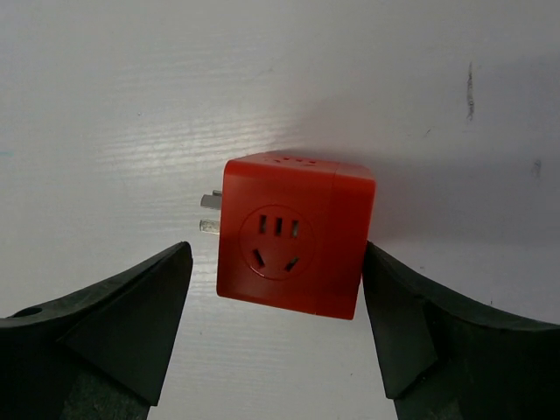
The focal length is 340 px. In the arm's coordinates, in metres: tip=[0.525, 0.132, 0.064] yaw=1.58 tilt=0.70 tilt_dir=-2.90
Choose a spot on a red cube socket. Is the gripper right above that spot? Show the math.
Red cube socket: at (294, 225)
Going straight down, the gripper lands at: (274, 250)
Gap right in the image ≈ 0.011 m
Gap up in the image ≈ 0.015 m
Image right, in the arm's axes = (cos(yaw), sin(yaw)) = (cos(1.58), sin(1.58)) = (-0.009, 1.000)
Image up, in the arm's axes = (-sin(yaw), cos(yaw)) = (-1.000, -0.009)
Move = gap right × image right + gap up × image up = 0.011 × (-0.009, 1.000) + 0.015 × (-1.000, -0.009) = (-0.015, 0.011) m
New position = tip + move = (0.525, 0.132) + (-0.015, 0.011) = (0.510, 0.143) m
Distance to move = √((-0.015)² + 0.011²) = 0.019 m
Lined up (within 0.02 m)? 0.019 < 0.02, so yes
